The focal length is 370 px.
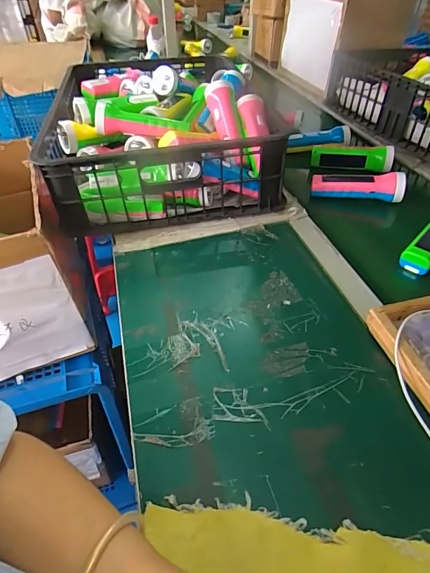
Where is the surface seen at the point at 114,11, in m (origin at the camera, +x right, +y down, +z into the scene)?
(-0.425, -1.163, 1.564)

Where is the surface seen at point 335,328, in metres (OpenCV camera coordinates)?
(0.149, 0.053, 0.459)

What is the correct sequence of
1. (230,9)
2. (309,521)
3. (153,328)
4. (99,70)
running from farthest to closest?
(230,9), (99,70), (153,328), (309,521)

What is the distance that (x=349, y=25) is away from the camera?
101.2 cm

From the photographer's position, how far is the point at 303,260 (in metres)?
0.550

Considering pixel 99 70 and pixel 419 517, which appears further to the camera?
pixel 99 70

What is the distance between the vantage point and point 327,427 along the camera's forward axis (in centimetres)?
36.7

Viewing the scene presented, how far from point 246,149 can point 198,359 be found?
32.9 centimetres

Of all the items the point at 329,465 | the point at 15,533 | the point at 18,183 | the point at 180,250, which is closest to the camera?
the point at 15,533

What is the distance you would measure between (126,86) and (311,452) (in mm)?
824

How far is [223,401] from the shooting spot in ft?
1.287

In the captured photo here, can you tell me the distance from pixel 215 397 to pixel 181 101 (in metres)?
0.625

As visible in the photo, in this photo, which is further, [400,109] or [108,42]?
[108,42]

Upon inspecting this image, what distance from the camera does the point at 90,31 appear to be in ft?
5.211

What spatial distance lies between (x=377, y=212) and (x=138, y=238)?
17.65 inches

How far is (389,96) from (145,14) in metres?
1.251

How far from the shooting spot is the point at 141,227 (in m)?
0.634

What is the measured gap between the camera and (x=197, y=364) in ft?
1.408

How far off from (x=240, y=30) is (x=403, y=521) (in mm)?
2075

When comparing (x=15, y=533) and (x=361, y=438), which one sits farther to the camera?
(x=361, y=438)

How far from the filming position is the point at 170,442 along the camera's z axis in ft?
1.190

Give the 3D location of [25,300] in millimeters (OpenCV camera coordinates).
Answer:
(-279, 20, 545)

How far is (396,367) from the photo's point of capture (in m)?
0.405
